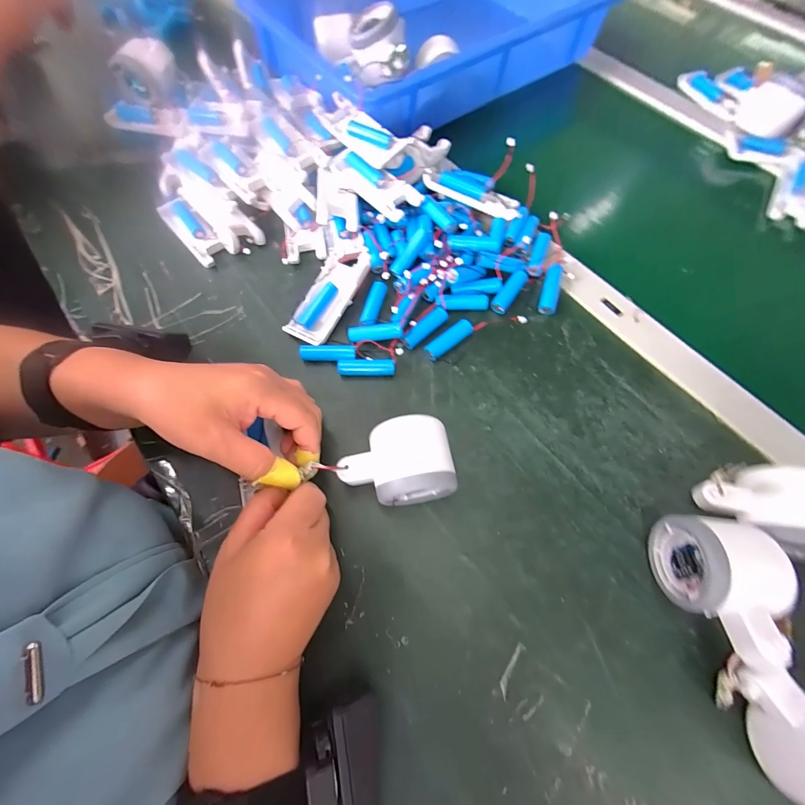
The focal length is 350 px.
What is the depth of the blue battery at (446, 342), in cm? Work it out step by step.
Edge pixels: (427, 355), (471, 323)
True size: about 5.2 cm
Apparent size = sqrt((471 - 427)^2 + (355 - 323)^2) = 54 px
Distance from the camera = focal length * true size / apparent size = 350 * 5.2 / 54 = 33.7 cm
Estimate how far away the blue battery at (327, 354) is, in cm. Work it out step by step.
Edge pixels: (298, 352), (356, 353)
True size: about 5.3 cm
Apparent size = sqrt((356 - 298)^2 + (353 - 352)^2) = 58 px
Distance from the camera = focal length * true size / apparent size = 350 * 5.3 / 58 = 32.0 cm
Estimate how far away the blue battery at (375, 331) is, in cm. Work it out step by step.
Edge pixels: (347, 335), (402, 329)
True size: about 5.2 cm
Apparent size = sqrt((402 - 347)^2 + (335 - 329)^2) = 55 px
Distance from the camera = focal length * true size / apparent size = 350 * 5.2 / 55 = 33.1 cm
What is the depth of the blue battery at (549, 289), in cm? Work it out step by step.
Edge pixels: (557, 263), (545, 315)
True size: about 5.3 cm
Apparent size = sqrt((557 - 545)^2 + (315 - 263)^2) = 53 px
Distance from the camera = focal length * true size / apparent size = 350 * 5.3 / 53 = 35.0 cm
